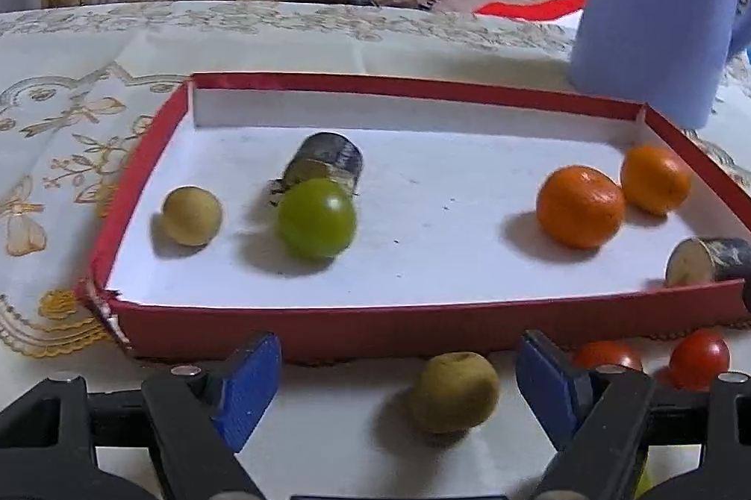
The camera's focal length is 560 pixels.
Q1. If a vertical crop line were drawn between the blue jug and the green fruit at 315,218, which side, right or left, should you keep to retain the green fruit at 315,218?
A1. left

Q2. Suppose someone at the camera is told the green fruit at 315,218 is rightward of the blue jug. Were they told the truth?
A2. no

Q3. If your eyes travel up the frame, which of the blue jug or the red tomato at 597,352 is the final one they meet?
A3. the blue jug

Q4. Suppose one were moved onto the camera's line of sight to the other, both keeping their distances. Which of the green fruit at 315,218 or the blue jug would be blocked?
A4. the blue jug

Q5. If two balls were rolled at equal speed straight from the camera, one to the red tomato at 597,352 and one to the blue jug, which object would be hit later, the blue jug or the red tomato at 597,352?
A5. the blue jug

